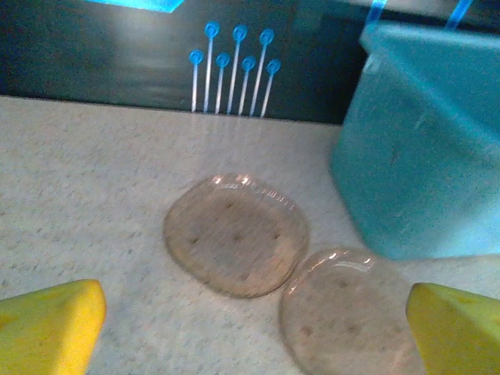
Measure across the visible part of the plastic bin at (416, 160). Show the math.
True span ≈ 26.5 cm
Edges: (415, 26), (415, 258)
Span in pixels = 258 - 26 = 232 px
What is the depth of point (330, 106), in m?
0.496
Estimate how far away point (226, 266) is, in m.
0.305
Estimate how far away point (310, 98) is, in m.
0.482
